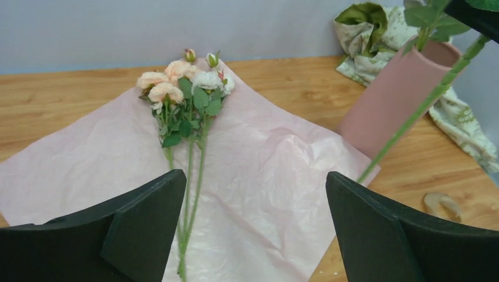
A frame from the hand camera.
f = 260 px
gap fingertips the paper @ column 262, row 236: 33.5 cm.
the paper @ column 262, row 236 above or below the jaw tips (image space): Below.
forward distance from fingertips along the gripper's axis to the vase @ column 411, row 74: 24.4 cm.
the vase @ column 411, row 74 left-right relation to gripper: Right.
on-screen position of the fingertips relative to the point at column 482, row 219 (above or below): Above.
